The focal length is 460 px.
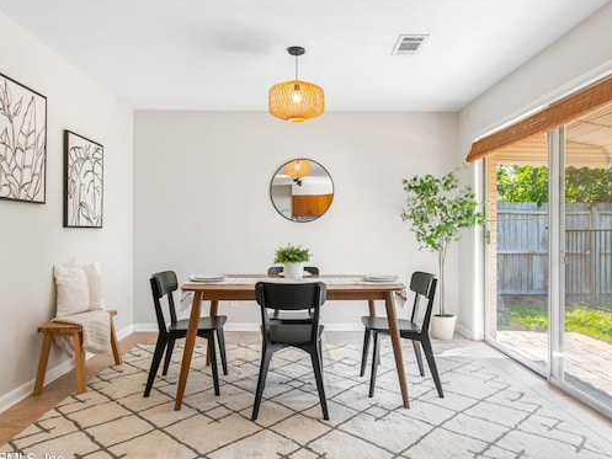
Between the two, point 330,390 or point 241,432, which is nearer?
point 241,432

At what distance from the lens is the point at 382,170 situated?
17.0 feet

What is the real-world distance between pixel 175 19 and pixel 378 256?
3.21m

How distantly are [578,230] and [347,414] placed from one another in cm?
193

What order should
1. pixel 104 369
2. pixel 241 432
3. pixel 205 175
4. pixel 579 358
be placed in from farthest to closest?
pixel 205 175, pixel 104 369, pixel 579 358, pixel 241 432

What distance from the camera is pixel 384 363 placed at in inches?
149

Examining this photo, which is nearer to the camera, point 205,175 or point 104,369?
point 104,369

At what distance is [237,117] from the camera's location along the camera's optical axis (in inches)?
204

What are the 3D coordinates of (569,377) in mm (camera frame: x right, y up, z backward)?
(1819, -1018, -3151)

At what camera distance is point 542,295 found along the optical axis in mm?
3490

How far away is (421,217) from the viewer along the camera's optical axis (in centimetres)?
477

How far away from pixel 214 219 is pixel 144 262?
0.90 m

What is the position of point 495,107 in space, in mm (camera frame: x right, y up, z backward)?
(1743, 1120, -4169)

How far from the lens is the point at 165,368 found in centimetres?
349

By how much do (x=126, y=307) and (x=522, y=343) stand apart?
3907 millimetres

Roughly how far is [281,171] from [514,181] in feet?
7.94

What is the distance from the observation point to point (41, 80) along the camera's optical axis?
3.39 meters

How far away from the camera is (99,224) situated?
434 centimetres

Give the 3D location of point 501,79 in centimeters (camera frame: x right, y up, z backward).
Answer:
(174, 133, -402)

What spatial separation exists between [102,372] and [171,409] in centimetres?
106

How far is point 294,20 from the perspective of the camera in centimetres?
294

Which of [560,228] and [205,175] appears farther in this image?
[205,175]

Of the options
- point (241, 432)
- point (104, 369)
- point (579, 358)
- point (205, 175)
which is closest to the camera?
point (241, 432)
